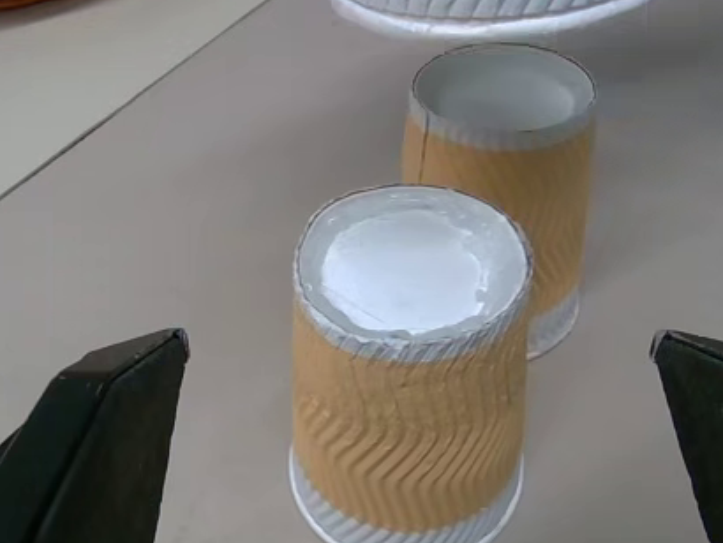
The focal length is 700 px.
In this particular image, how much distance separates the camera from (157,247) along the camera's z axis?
0.28 metres

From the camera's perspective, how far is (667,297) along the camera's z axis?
0.826ft

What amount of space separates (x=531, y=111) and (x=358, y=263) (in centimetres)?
8.1

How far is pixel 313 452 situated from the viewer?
17.1cm

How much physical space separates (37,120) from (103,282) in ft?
0.45

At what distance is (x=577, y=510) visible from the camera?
19.2 centimetres

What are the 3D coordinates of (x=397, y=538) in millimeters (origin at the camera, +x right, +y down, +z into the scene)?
(9, 70, 177)

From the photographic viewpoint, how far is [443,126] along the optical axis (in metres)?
0.19

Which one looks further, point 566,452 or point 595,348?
point 595,348

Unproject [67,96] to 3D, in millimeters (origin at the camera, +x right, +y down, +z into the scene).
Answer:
(-156, -93, 372)

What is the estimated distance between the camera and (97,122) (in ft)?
1.16

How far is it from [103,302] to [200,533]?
10.6 centimetres

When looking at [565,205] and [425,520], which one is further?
[565,205]

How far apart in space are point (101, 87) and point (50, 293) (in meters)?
0.16

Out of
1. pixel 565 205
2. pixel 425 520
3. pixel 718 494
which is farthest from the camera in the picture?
pixel 565 205

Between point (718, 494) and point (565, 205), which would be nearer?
point (718, 494)

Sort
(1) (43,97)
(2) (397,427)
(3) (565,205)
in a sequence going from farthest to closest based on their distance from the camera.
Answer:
(1) (43,97)
(3) (565,205)
(2) (397,427)

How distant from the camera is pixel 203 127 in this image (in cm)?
34.5

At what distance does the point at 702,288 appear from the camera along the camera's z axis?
25.4 centimetres

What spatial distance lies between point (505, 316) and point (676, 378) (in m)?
0.05

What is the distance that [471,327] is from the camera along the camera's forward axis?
0.14 metres

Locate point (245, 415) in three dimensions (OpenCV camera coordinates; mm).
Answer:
(-37, 46, 221)

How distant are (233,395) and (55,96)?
0.23 metres
